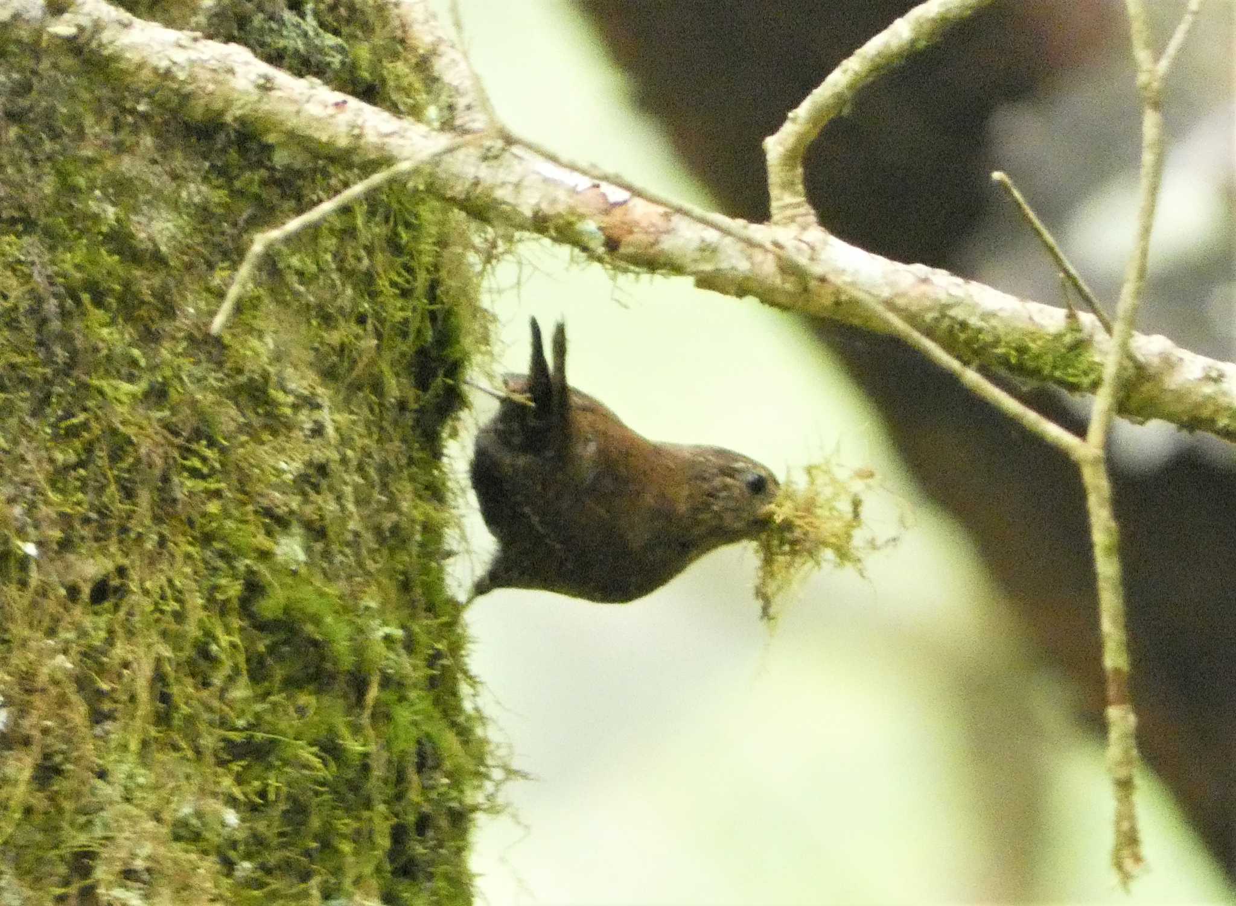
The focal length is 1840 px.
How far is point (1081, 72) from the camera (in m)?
0.60
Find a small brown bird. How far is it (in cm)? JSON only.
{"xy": [601, 493], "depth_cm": 48.6}
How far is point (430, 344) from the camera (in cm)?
46.9
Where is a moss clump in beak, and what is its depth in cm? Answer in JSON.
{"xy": [815, 531], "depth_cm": 50.4}
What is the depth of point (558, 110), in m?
0.66
